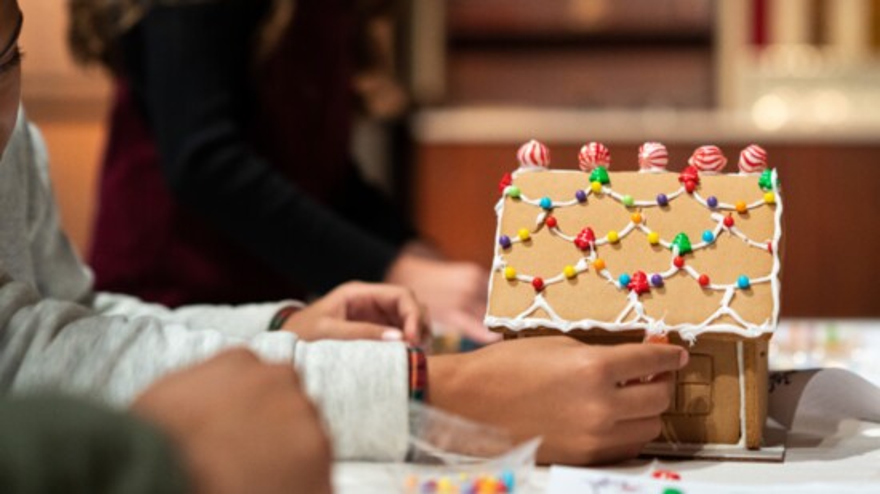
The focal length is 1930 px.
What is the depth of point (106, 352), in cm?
99.7
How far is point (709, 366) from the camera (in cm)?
108.2
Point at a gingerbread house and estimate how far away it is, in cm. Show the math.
Position in the image: (652, 272)
Opposite edges: (508, 176), (767, 349)
Apparent size = √((767 − 508)² + (349 − 176)²) = 311 px
True size ≈ 17.5 cm
Depth = focal length × true size / apparent size = 1930 × 17.5 / 311 = 108.6 cm
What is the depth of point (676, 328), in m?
1.061
